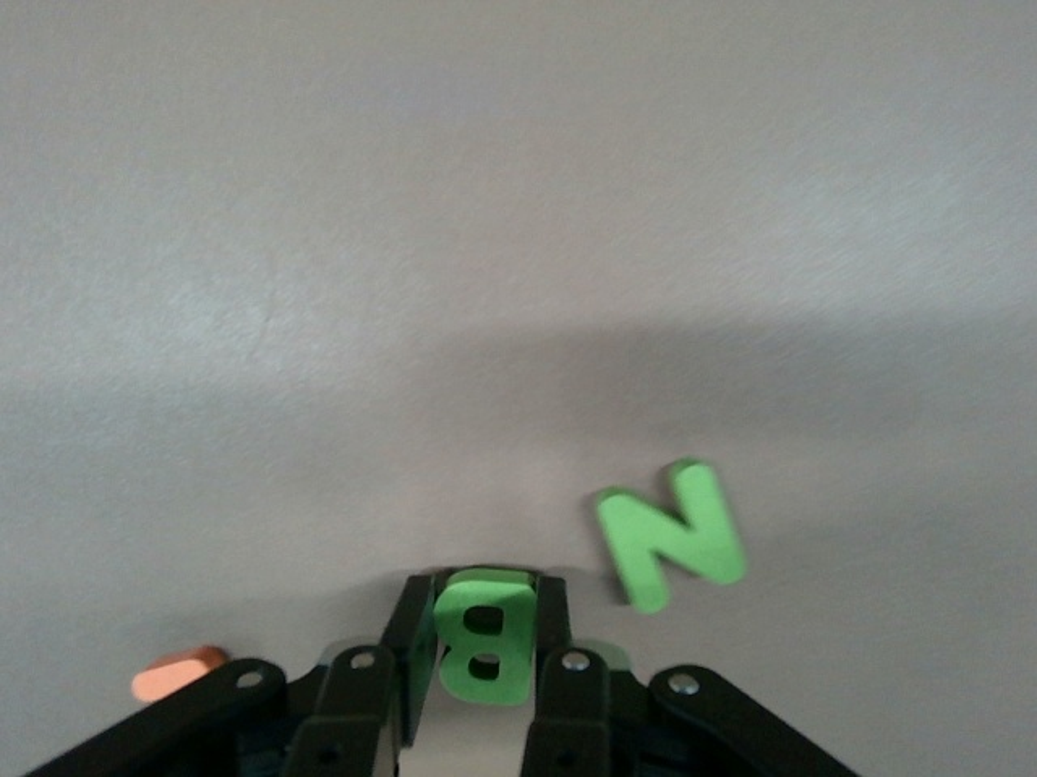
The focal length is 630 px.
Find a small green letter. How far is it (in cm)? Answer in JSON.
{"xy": [704, 543], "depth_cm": 15.5}
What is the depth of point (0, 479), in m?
0.160
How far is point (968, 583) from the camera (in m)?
0.164
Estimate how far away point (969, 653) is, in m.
0.166
